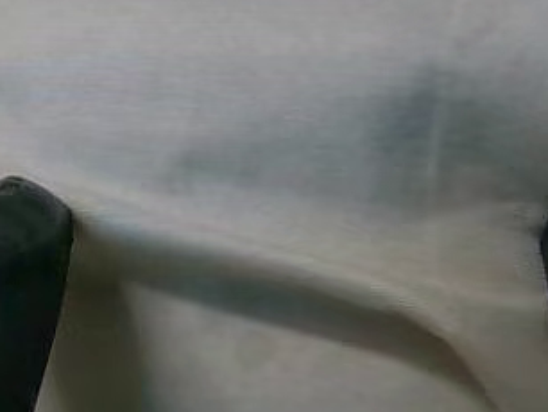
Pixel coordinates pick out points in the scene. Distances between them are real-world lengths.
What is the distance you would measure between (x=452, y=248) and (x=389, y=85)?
0.023 metres

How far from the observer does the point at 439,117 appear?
9.3 centimetres

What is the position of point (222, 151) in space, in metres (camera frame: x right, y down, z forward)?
(-0.007, -0.007, 0.100)

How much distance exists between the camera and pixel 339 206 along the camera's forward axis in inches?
3.74

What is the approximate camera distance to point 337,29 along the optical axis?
10.4 centimetres

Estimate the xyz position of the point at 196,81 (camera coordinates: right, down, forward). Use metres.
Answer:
(-0.011, -0.018, 0.105)

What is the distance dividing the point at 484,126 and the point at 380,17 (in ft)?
0.074

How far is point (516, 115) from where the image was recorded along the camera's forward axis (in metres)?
0.093

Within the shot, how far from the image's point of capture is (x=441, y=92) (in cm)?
9.4

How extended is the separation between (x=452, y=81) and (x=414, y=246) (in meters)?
0.022

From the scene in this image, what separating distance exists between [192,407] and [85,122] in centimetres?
4.4

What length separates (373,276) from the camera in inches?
3.59

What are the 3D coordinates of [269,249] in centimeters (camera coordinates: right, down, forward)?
(-0.1, 0.6, 9.3)

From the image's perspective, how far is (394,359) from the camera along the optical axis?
0.300 ft

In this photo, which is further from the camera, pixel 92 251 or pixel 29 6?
pixel 29 6

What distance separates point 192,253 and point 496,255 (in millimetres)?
39

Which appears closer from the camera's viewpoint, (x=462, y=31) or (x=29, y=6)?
(x=462, y=31)

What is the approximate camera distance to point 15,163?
0.109 meters

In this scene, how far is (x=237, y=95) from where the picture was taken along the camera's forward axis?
0.102 meters

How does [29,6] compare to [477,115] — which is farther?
[29,6]

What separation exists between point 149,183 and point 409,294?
0.123 feet
